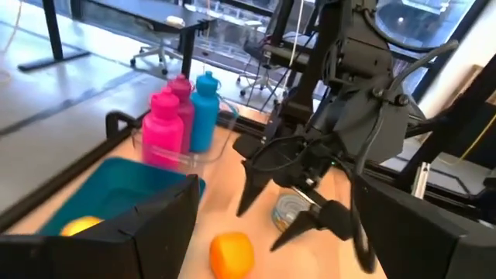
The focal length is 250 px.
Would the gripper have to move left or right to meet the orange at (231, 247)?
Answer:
Left, no doubt.
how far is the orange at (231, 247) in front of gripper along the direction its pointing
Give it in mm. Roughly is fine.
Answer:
That'd be 223 mm.
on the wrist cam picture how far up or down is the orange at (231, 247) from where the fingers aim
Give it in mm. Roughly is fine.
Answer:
You need 241 mm down.
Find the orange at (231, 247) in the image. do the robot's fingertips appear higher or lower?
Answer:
In the image, the robot's fingertips appear higher than the orange at (231, 247).
